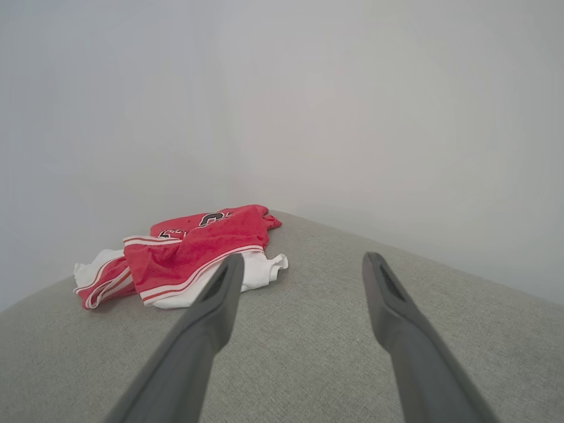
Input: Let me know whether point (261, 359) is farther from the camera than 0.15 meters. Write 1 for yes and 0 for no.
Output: 1
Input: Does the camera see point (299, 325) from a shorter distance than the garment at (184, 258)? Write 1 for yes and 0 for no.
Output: 1
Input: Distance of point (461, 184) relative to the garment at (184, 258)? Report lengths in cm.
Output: 42.7 centimeters
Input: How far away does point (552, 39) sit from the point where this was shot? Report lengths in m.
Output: 0.316 meters
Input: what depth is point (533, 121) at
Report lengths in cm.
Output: 35.6 centimeters
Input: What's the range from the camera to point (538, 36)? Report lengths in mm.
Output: 324 millimeters
